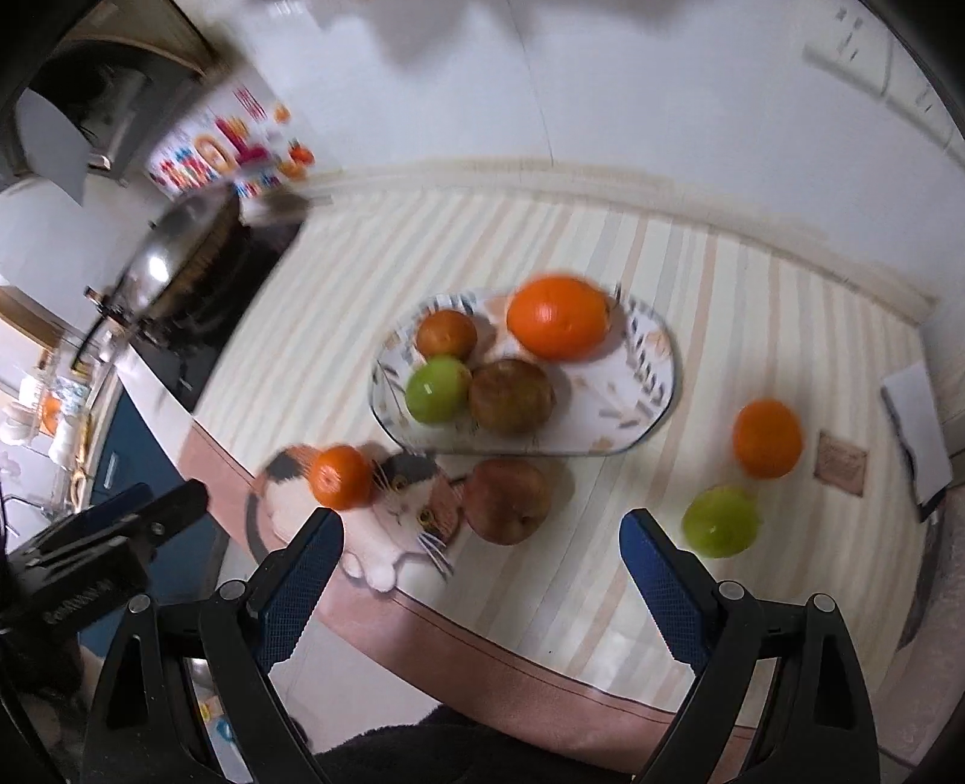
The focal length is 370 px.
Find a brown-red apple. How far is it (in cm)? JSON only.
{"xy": [506, 500], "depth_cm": 24.8}
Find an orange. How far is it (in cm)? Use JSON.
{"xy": [342, 476], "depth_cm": 31.0}
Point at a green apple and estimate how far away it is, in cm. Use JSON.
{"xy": [721, 521], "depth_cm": 21.2}
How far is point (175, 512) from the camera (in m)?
0.118
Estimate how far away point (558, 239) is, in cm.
39.3
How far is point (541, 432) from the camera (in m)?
0.308
